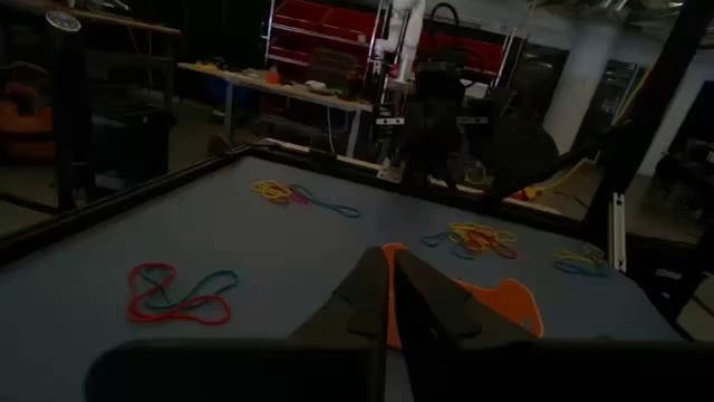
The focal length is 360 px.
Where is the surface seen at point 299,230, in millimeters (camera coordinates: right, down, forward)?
(-84, 36, 505)

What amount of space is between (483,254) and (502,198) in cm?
22.4

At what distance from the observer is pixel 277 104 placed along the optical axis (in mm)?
3801

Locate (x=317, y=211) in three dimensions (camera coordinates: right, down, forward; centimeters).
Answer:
(-6.7, 1.1, 57.4)

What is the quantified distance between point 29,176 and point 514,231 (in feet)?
8.820

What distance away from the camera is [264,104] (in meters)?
3.860

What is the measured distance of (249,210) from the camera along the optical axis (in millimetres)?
530

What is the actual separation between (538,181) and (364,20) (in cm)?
351.0

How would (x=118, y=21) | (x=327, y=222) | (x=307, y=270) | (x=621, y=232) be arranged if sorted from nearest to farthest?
(x=307, y=270) → (x=327, y=222) → (x=621, y=232) → (x=118, y=21)

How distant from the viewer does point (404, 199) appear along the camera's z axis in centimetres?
71.5

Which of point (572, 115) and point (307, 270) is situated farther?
point (572, 115)

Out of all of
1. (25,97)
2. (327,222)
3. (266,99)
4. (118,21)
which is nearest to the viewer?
(327,222)

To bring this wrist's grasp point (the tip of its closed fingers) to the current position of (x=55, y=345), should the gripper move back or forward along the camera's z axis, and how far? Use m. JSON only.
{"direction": "forward", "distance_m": 0.148}

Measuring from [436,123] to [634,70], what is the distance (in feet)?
14.885

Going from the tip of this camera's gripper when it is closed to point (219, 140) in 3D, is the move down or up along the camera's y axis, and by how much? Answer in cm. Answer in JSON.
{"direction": "up", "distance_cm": 14.8}

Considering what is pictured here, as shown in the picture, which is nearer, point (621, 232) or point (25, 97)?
point (621, 232)

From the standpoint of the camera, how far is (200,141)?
3596 mm

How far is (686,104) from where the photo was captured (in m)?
3.851

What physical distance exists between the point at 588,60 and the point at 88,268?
4731 millimetres

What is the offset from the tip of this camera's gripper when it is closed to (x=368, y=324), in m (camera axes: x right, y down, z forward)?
(-0.009, 0.002, -0.047)

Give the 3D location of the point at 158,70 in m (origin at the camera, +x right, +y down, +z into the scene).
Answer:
(-1.853, -1.234, 3.306)

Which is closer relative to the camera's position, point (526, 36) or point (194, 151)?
point (194, 151)

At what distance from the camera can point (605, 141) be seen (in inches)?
25.77

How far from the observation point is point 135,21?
10.180 ft

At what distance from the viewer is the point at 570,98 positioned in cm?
396.3

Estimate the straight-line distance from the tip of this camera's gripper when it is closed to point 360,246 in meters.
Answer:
0.391

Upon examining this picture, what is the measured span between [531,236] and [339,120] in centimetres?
300.4
